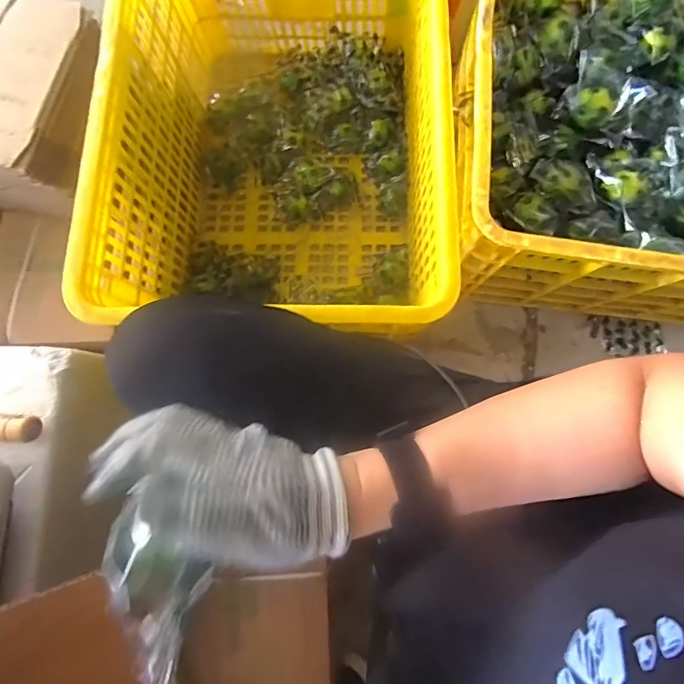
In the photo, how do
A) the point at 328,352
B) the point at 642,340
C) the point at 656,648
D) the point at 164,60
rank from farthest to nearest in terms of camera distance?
the point at 642,340
the point at 164,60
the point at 328,352
the point at 656,648

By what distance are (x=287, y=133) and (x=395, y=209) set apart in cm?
23.8

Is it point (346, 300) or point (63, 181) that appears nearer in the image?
point (63, 181)

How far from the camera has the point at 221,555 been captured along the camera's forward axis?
0.737ft

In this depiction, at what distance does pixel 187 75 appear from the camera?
0.715 metres

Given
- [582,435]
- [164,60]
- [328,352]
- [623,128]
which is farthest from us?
[164,60]

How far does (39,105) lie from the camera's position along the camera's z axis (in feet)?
1.619

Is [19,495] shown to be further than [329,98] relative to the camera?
No

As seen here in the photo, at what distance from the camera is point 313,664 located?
1.873 ft

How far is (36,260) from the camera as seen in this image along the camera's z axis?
65.5 cm

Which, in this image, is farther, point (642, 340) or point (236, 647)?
point (642, 340)

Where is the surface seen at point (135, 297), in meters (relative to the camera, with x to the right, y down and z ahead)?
(-0.264, -0.061, 0.584)

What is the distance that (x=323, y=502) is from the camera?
0.249 m

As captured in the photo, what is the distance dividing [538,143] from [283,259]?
0.440 meters

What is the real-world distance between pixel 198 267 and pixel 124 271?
0.188 meters

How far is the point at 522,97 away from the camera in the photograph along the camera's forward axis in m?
0.562

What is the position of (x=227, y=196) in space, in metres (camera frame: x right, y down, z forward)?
(-0.203, -0.262, 0.782)

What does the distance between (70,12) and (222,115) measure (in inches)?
10.93

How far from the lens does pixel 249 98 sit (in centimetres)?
76.2

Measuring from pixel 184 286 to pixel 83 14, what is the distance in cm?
37.3

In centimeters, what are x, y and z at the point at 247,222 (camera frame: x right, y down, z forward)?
(-16.7, -21.4, 78.2)

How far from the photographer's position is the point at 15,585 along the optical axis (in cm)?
43.8

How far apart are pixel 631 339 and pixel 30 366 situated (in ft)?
2.751
